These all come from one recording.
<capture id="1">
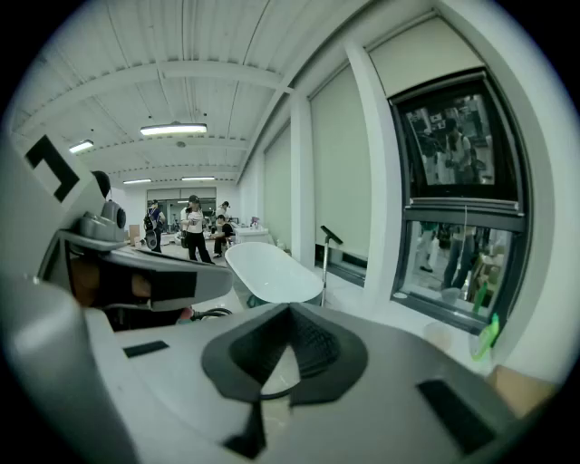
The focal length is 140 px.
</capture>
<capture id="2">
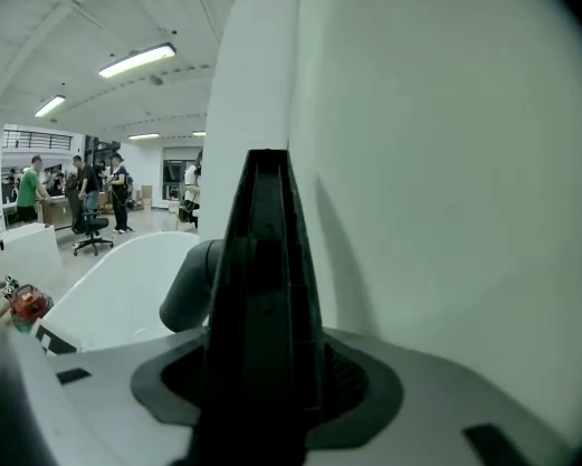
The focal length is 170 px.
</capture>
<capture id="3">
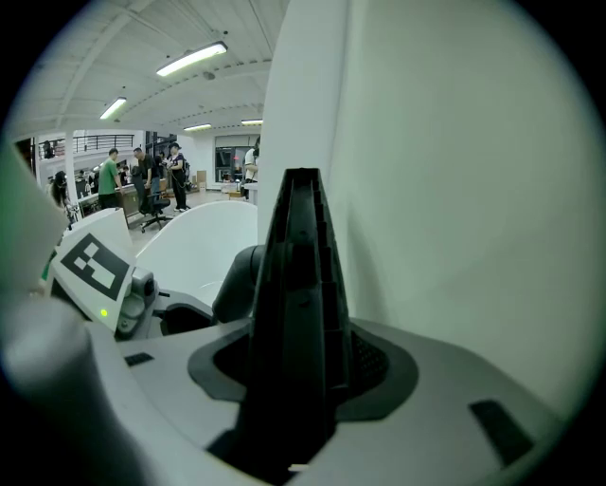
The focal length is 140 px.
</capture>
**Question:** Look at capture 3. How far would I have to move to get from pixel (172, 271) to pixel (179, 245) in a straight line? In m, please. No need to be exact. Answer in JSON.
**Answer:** {"answer_m": 0.18}

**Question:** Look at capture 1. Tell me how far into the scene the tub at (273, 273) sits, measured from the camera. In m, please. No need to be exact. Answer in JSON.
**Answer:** {"answer_m": 1.67}

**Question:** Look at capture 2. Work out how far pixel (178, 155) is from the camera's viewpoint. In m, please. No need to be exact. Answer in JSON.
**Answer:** {"answer_m": 5.22}

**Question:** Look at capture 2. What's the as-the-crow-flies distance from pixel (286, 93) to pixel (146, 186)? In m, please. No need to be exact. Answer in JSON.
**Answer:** {"answer_m": 7.56}

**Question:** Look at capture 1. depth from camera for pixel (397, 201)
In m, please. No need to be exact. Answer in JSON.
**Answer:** {"answer_m": 0.67}

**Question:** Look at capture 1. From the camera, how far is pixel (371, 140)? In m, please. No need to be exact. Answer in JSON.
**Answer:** {"answer_m": 0.63}

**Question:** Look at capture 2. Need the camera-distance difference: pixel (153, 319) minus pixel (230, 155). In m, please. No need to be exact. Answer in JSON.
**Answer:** {"answer_m": 0.42}

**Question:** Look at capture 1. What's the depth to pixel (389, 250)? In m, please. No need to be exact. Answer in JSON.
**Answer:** {"answer_m": 0.66}

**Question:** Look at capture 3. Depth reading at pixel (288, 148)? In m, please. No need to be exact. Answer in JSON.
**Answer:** {"answer_m": 0.33}

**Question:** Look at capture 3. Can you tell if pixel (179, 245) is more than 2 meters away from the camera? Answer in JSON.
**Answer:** {"answer": false}

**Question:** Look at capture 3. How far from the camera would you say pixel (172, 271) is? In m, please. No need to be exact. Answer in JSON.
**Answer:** {"answer_m": 0.72}

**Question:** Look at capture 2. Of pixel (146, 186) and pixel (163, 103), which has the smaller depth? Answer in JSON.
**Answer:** {"answer": "pixel (163, 103)"}

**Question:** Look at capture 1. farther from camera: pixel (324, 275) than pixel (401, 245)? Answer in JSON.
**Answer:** {"answer": true}

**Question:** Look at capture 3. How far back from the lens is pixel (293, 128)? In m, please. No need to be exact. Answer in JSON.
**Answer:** {"answer_m": 0.31}

